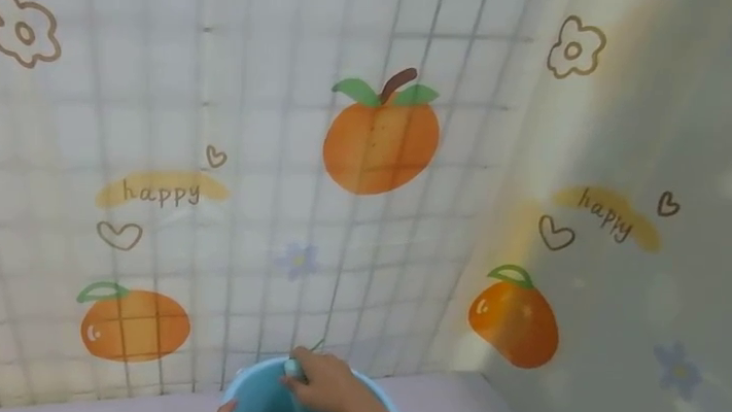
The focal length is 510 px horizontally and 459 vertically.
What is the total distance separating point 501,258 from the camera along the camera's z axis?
0.84 metres

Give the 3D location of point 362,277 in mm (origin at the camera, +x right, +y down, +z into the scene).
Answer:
(-5, 116, 760)

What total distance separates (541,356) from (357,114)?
506 millimetres

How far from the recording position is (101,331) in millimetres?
667

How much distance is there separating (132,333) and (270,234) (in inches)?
10.76

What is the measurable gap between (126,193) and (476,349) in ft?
2.25

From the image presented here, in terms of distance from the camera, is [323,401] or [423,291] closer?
[323,401]

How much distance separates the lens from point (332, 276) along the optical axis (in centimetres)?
73.6

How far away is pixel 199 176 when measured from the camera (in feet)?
1.95

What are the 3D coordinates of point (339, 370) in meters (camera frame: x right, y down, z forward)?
(-0.030, 0.216, 0.600)

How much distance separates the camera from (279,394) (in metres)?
0.67

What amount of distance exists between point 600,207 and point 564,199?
0.162ft

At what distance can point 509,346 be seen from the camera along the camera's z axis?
0.87 m

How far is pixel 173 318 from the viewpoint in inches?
27.53

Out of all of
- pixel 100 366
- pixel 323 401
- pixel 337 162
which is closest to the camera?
pixel 323 401

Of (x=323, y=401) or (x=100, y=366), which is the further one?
(x=100, y=366)

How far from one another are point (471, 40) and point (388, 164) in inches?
6.87

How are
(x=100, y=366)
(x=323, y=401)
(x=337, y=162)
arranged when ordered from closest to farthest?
(x=323, y=401) < (x=337, y=162) < (x=100, y=366)

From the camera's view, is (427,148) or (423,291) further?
(423,291)

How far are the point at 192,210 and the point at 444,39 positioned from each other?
1.191 ft

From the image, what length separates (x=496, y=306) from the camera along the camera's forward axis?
88.0cm

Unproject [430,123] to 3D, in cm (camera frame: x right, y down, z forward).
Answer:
(7.4, -11.0, 66.5)

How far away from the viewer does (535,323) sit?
83.0 cm
